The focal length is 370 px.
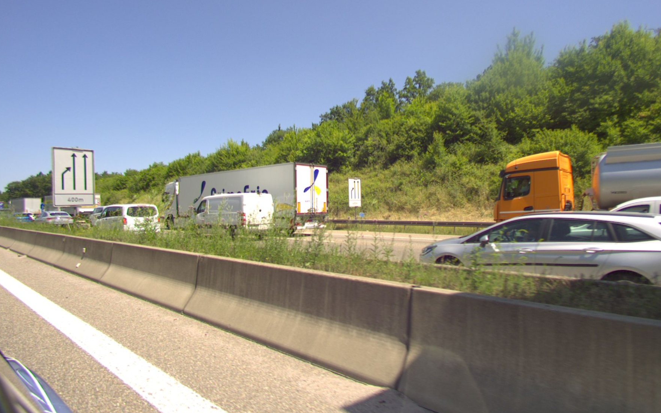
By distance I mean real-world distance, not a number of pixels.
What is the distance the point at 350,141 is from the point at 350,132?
4560mm

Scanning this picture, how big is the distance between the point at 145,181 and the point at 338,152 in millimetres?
48763

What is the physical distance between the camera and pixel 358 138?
43.6m

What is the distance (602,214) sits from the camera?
576 centimetres

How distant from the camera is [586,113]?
1089 inches

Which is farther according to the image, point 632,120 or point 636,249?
point 632,120

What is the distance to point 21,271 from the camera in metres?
9.56

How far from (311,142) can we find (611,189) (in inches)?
1318

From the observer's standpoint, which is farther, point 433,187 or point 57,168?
point 433,187

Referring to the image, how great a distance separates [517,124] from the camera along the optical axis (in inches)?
1218

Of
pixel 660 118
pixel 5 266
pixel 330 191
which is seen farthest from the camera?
pixel 660 118

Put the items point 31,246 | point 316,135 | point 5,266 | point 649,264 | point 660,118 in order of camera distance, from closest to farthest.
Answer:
point 649,264 < point 5,266 < point 31,246 < point 660,118 < point 316,135

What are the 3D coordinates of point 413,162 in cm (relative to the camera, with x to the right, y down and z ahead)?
(774, -394, 3438)

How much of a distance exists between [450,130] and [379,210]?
10.7 metres

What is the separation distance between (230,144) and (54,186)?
47.4 m

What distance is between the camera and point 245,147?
2388 inches

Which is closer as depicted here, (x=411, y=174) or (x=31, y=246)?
(x=31, y=246)

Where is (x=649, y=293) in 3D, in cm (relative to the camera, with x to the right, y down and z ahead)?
(265, 70, 306)

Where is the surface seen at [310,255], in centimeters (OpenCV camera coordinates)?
(-69, 167, 1297)

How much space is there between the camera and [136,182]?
68663 mm

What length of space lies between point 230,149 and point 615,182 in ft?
176

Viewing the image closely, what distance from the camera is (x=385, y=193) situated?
31.9m

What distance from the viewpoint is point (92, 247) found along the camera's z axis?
852 cm
